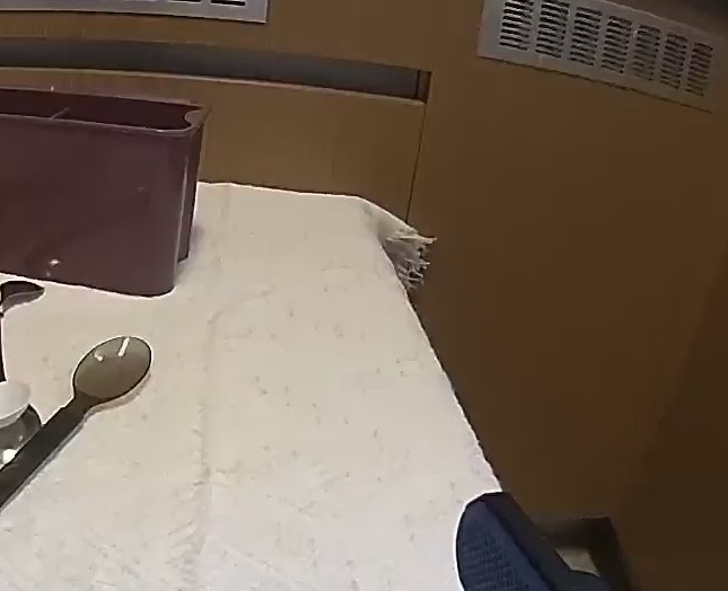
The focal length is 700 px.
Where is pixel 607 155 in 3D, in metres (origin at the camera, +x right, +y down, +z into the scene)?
(0.254, -0.137, 0.668)

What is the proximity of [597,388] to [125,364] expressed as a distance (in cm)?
63.4

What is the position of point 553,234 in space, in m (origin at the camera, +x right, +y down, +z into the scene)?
(0.197, -0.061, 0.695)

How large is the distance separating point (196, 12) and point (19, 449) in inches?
16.23

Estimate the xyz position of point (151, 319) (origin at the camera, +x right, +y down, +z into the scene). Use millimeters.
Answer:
(-119, 14, 378)

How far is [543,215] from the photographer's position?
68.5cm

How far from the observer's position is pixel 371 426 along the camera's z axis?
332 millimetres

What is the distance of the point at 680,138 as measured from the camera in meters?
0.68

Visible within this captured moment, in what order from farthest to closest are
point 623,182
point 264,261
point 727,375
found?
point 727,375 → point 623,182 → point 264,261

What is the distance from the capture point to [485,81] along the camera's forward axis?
613 mm

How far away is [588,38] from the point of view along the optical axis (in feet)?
2.00

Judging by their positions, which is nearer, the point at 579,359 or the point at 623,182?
the point at 623,182

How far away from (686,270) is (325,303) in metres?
0.52

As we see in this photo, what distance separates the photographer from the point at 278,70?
579mm

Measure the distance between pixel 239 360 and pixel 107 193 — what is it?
121mm

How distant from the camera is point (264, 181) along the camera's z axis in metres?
0.62

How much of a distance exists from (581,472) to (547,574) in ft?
2.75

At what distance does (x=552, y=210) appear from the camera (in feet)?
2.24

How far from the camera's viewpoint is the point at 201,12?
53.8 centimetres

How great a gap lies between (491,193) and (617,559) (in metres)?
0.58

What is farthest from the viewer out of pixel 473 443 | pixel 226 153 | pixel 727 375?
pixel 727 375

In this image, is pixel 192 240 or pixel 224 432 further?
pixel 192 240

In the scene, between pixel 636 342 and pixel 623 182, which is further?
pixel 636 342
